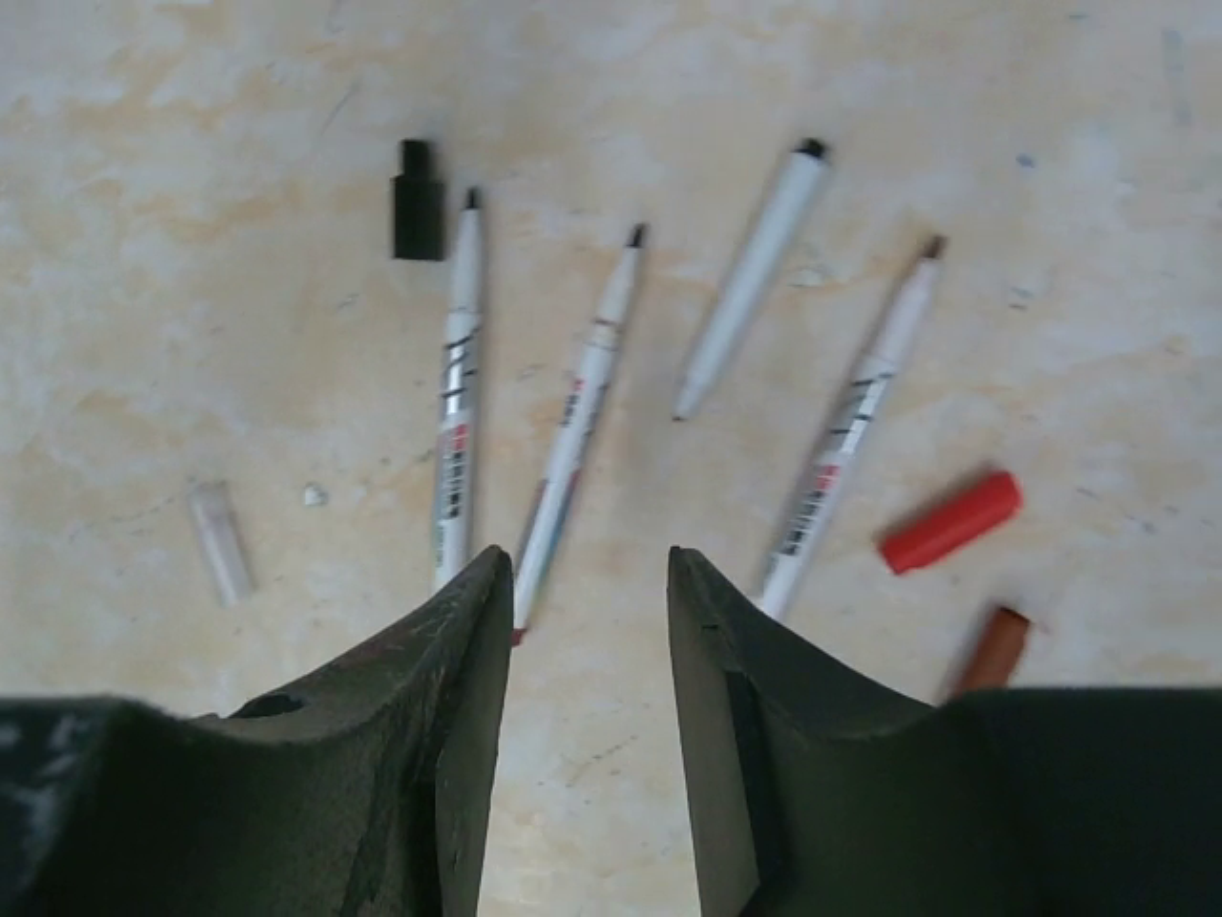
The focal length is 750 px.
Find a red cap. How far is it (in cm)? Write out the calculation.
Pixel: (990, 501)
Opposite edges: (888, 565), (1016, 485)
Size in pixels = √((1016 − 888)² + (565 − 485)²) = 151 px
Real size ≈ 4.1 cm
Depth = focal length × real size / size in pixels = 750 × 4.1 / 151 = 20.4 cm
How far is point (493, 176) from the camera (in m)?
0.219
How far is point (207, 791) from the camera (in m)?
0.042
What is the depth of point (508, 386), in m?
0.231
